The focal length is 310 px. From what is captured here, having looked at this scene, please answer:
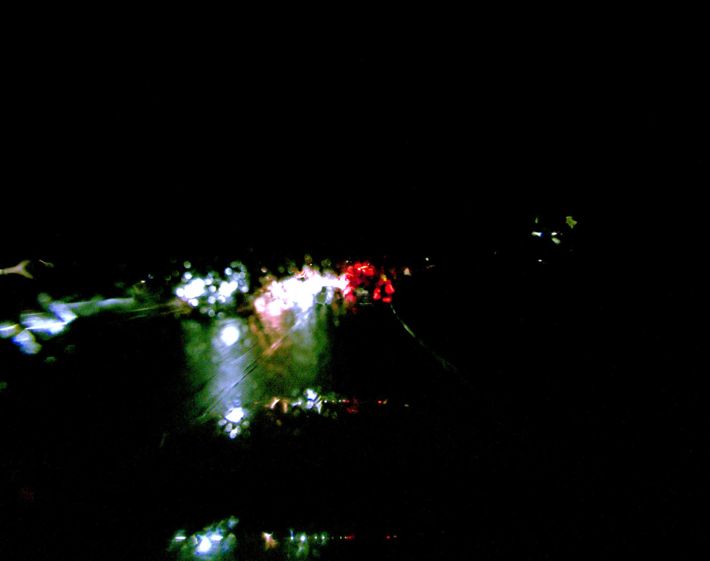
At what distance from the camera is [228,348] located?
6837 mm

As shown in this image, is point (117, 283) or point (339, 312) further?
point (117, 283)

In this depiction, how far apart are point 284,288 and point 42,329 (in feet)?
64.3

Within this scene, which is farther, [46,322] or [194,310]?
[194,310]

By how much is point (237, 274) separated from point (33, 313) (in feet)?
35.6

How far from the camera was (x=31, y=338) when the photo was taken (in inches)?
199

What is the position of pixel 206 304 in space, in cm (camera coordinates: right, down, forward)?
(-678, 108, 1382)

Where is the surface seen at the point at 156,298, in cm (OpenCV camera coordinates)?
(-850, 78, 1287)

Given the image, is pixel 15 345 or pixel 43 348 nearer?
pixel 15 345

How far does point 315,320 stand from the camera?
11.3 meters

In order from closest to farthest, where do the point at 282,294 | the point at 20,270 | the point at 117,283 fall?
the point at 282,294, the point at 20,270, the point at 117,283

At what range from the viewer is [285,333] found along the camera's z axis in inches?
342

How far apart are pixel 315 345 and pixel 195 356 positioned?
8.32 feet

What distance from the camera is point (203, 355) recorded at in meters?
6.15

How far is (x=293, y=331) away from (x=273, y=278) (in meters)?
16.7

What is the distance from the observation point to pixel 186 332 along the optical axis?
8673mm

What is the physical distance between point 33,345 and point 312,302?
15.8 metres

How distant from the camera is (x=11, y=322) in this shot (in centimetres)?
480

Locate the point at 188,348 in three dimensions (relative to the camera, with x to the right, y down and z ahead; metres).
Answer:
(-3.61, 1.46, 6.56)

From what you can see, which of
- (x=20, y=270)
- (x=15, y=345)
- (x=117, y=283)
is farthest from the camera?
(x=117, y=283)

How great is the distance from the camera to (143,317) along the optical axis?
38.3 ft

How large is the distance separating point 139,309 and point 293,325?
6.53m

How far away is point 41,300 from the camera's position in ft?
17.8
